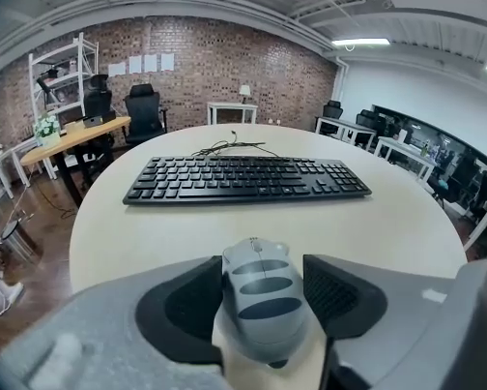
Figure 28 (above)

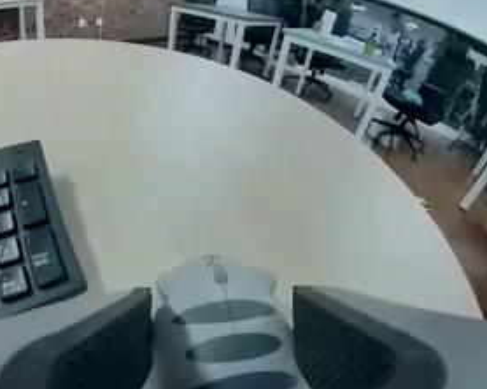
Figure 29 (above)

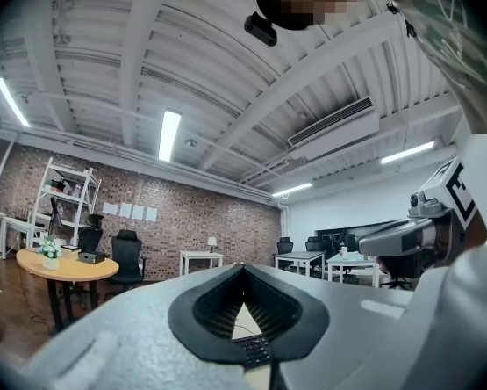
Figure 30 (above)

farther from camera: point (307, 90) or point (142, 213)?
point (142, 213)
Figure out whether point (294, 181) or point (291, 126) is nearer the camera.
point (291, 126)
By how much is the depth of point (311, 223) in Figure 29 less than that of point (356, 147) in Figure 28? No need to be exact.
38 centimetres
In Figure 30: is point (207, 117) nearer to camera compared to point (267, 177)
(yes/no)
yes
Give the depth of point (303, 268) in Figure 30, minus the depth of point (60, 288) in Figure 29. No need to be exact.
365 centimetres
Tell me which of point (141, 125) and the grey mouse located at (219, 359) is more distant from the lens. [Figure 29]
point (141, 125)
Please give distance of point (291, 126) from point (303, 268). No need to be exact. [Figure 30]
410 centimetres
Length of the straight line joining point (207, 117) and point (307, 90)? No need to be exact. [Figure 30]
155 centimetres
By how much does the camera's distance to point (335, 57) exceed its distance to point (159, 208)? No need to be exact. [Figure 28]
208 centimetres
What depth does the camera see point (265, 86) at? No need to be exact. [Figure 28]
265 centimetres
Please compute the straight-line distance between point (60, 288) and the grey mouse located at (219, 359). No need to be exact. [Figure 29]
9 centimetres
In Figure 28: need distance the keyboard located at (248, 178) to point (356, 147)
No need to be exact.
70 centimetres
